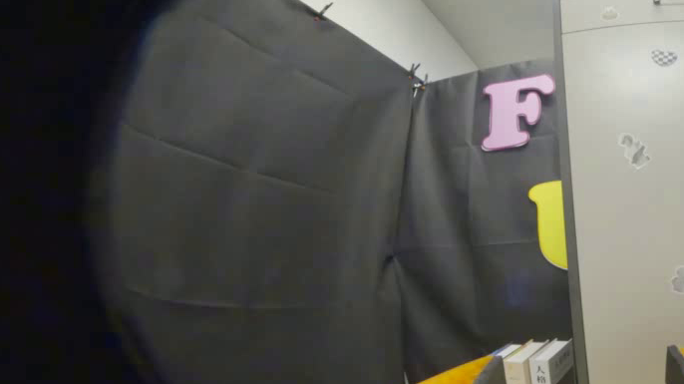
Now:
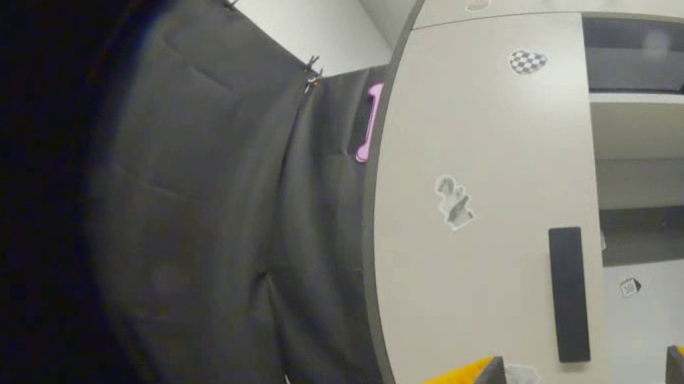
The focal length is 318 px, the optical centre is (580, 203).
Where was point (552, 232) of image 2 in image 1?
out of view
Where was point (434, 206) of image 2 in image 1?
[620, 155]
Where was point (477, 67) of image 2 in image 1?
[629, 62]
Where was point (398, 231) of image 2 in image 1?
[594, 176]
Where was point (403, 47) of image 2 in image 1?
[561, 47]
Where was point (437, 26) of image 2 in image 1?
[582, 32]
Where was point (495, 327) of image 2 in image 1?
[673, 238]
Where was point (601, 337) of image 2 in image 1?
out of view
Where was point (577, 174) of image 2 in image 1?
out of view
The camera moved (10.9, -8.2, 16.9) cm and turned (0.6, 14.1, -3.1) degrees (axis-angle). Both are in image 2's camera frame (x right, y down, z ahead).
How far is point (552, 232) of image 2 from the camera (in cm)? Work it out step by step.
Same point in image 1: out of view, so can't triangulate
Depth ≈ 30.1 cm
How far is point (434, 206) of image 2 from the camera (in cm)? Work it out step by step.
Same point in image 1: (620, 155)
Lens distortion: too large to triangulate
Depth ≈ 32.9 cm
